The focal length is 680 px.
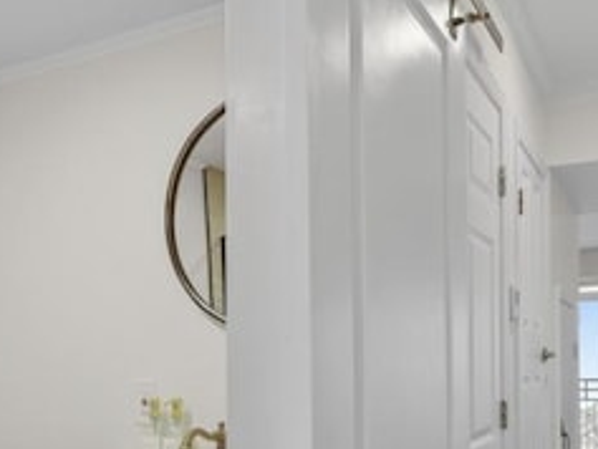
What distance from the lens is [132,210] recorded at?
2257mm

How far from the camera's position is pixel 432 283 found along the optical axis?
4.28 feet

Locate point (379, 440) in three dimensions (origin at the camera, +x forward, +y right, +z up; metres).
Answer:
(1.02, 0.13, -0.34)

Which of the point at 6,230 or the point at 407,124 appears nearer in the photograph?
the point at 407,124

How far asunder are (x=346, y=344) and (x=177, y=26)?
1.59 m

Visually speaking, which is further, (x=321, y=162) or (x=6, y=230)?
(x=6, y=230)

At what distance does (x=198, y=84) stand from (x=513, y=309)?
1.23 metres

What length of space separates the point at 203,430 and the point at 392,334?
1.04 meters

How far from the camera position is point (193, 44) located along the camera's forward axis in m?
2.25

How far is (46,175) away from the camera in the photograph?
2.44 meters

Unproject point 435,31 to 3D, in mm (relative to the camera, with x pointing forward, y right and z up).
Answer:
(1449, 276, 370)

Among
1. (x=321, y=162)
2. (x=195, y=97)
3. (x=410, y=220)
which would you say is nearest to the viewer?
(x=321, y=162)

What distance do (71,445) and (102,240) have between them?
687 millimetres

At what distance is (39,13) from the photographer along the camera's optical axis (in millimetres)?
2235

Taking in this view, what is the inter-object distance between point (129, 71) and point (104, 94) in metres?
0.12

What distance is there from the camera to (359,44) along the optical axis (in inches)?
42.3

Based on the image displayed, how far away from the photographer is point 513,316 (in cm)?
221

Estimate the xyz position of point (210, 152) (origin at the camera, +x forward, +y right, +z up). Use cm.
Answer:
(217, -27, 20)

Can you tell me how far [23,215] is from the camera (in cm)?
246

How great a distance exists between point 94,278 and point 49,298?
0.20 metres

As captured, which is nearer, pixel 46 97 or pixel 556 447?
pixel 46 97

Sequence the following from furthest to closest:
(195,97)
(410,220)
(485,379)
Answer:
(195,97) → (485,379) → (410,220)

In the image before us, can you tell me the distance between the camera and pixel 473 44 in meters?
1.92
